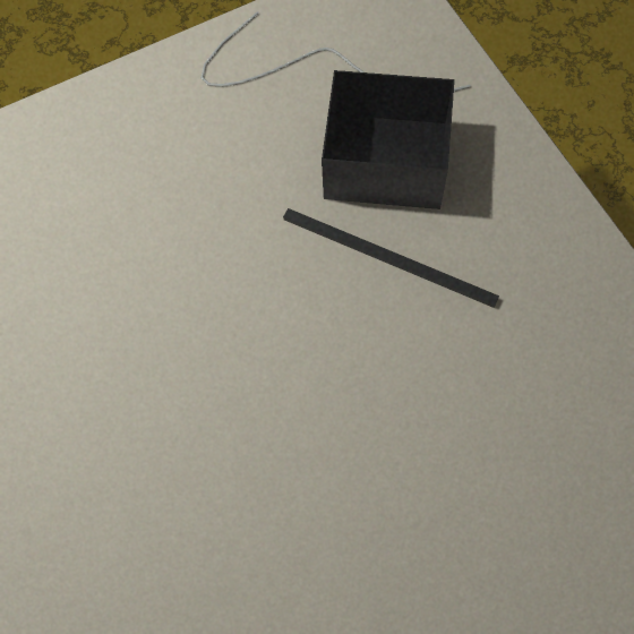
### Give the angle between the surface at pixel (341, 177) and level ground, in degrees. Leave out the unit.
90

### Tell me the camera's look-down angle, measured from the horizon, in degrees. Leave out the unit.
67

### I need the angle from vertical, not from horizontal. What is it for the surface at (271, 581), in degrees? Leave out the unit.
90

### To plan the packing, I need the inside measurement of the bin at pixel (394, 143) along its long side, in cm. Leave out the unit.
11

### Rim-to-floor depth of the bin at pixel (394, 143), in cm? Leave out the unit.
7

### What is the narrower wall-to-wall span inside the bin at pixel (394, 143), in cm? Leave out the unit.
10

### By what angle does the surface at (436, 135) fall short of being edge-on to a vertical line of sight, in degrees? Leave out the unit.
90

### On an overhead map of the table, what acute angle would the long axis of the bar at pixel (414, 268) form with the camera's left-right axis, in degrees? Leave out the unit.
26

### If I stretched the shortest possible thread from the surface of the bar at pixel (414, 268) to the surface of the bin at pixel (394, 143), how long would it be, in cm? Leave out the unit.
3

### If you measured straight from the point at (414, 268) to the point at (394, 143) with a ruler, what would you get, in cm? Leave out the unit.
15

